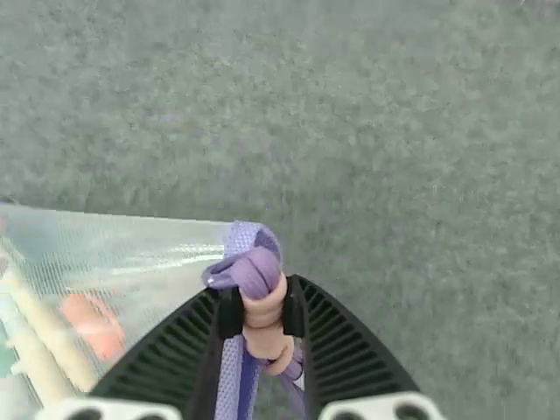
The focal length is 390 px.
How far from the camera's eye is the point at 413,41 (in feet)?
1.103

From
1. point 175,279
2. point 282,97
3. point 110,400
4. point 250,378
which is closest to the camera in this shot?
point 110,400

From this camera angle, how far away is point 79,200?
0.826ft

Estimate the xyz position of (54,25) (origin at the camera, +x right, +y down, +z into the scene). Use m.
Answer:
(-0.169, -0.134, 0.286)

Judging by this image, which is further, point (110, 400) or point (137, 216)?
point (137, 216)

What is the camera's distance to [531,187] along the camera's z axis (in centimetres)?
31.2

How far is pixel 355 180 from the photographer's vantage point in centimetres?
28.9

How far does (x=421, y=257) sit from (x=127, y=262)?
197mm

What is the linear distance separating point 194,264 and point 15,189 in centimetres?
12.1

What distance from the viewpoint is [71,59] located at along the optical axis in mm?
280

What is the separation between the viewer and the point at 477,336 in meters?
0.269

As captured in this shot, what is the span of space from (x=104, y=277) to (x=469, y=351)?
235 mm

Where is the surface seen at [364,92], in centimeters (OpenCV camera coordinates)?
(6.0, -9.4, 31.3)

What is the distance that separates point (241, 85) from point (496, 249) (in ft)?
0.736

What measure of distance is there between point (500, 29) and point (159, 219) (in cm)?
33.8

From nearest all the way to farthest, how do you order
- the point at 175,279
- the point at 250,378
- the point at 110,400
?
the point at 110,400, the point at 250,378, the point at 175,279

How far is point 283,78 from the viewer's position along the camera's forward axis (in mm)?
304

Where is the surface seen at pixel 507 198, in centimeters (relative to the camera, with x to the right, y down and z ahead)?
(16.8, -1.0, 30.5)

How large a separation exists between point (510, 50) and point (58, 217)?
0.385 m

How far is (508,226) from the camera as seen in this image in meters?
0.298

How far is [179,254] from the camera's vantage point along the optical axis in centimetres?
25.2

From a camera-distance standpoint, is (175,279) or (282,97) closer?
(175,279)
